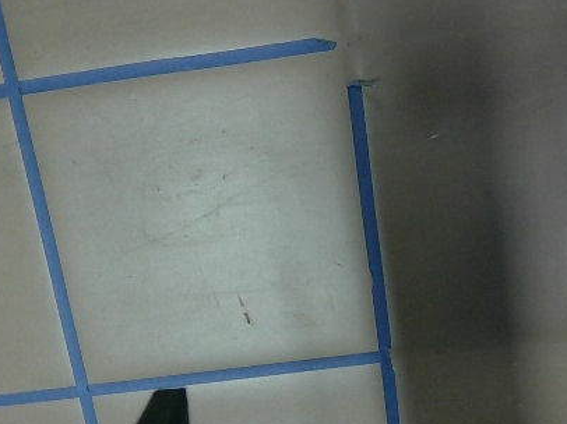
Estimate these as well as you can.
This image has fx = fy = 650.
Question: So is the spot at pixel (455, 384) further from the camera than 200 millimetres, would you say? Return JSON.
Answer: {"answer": true}

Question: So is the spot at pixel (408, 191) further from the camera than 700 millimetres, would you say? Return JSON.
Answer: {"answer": false}

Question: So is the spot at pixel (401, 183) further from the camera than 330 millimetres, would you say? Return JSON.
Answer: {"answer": true}

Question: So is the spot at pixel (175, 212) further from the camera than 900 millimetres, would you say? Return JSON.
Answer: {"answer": false}

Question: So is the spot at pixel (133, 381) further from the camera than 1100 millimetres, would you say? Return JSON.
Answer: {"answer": false}

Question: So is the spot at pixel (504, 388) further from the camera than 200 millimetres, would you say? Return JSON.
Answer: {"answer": true}

